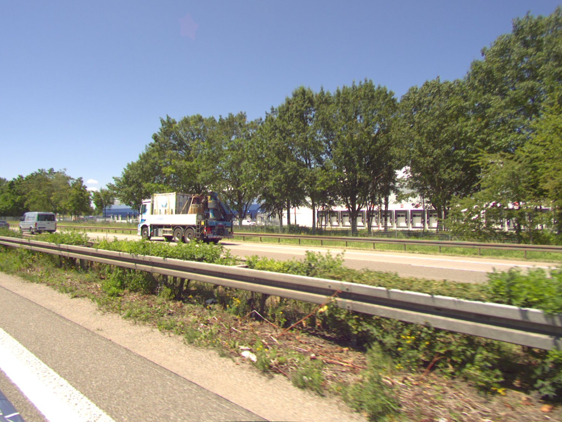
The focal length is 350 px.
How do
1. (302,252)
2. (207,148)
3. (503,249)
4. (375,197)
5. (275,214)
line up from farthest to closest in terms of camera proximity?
(275,214) → (207,148) → (375,197) → (503,249) → (302,252)

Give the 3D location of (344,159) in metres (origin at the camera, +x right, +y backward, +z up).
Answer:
(6.60, -37.34, 5.22)

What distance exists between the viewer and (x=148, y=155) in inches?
2443

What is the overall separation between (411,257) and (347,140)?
77.0 ft

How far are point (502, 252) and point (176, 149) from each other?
2048 inches

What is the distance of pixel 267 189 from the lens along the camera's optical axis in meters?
49.8

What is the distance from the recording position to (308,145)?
42.3 m

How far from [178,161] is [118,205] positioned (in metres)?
19.1

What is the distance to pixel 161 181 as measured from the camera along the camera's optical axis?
7218 centimetres

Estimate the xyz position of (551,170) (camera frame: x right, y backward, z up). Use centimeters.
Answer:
(1858, -2526, 272)

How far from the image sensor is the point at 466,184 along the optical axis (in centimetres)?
4650

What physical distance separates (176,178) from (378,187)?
41.6 metres

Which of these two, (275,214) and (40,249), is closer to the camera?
(40,249)

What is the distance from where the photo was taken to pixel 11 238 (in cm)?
1189

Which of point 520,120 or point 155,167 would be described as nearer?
point 520,120

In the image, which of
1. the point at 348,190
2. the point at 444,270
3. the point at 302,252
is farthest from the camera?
the point at 348,190

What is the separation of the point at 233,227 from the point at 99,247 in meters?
13.9

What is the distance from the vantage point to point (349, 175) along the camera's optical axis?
4091 centimetres

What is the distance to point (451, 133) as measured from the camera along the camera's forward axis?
3323 centimetres

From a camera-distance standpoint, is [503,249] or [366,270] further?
[503,249]

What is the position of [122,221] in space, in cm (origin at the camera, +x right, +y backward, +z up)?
(-3296, -7086, -213)

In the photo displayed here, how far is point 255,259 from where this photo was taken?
1423cm

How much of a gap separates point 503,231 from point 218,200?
66.6 ft
